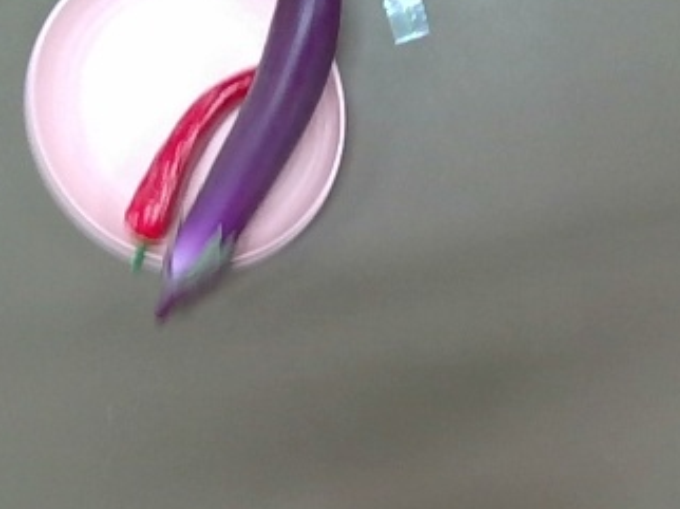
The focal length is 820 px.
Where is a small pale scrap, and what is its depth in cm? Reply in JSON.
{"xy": [406, 20], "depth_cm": 53.8}
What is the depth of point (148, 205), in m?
0.53
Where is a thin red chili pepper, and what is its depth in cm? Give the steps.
Pixel: (182, 153)
Edge pixels: (135, 238), (228, 77)
Apparent span = sqrt((228 - 135)**2 + (238 - 77)**2) = 186 px
Physical span ~ 11.9 cm
Distance from the camera = focal length * physical span / apparent span = 820 * 11.9 / 186 = 52.5 cm
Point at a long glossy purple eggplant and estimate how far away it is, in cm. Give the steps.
Pixel: (258, 108)
Edge pixels: (232, 126), (292, 152)
Apparent span = sqrt((292 - 232)**2 + (152 - 126)**2) = 65 px
Physical span ~ 3.9 cm
Distance from the camera = focal length * physical span / apparent span = 820 * 3.9 / 65 = 49.2 cm
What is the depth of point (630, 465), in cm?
64.0
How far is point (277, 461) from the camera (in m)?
0.62
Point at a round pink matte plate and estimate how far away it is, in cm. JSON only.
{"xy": [98, 68], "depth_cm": 52.5}
